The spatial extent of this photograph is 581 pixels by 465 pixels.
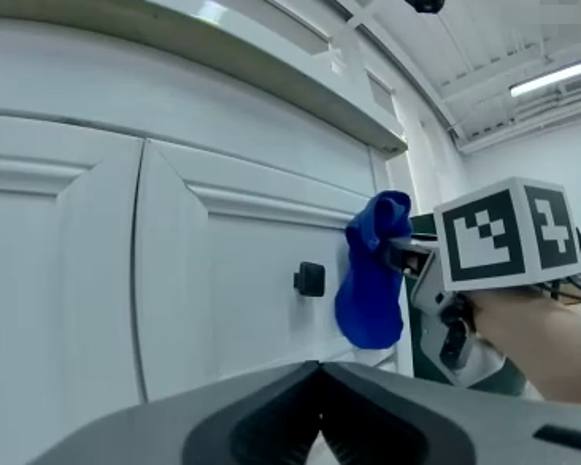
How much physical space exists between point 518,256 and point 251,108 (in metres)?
0.248

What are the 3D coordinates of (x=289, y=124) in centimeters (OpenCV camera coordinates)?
(-0.2, -11.8, 25.4)

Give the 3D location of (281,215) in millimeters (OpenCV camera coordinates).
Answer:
(-8, -16, 224)

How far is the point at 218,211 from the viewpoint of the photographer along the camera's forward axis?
0.188m

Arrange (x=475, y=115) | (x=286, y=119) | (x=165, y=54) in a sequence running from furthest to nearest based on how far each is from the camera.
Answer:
1. (x=475, y=115)
2. (x=286, y=119)
3. (x=165, y=54)

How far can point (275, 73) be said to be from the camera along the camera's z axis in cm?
22.7

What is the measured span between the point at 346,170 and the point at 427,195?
7.173 feet

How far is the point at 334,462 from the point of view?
0.197m

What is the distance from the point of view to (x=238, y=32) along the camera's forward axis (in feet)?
0.600

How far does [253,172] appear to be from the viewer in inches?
8.25

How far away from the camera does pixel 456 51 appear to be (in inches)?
80.76

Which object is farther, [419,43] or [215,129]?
[419,43]

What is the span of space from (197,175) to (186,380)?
14.7 centimetres

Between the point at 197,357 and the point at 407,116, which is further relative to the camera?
the point at 407,116

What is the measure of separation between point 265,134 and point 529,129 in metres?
4.700

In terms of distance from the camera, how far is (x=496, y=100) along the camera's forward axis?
2.477 m

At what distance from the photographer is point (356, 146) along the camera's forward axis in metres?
0.326

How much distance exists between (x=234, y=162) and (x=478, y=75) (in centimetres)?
380.6

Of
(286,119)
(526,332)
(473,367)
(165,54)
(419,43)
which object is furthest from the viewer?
(419,43)

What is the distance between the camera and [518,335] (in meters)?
0.110

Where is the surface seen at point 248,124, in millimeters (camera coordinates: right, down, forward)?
(-41, -102, 220)

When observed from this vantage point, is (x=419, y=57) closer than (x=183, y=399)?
No

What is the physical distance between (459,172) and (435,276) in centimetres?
366.4
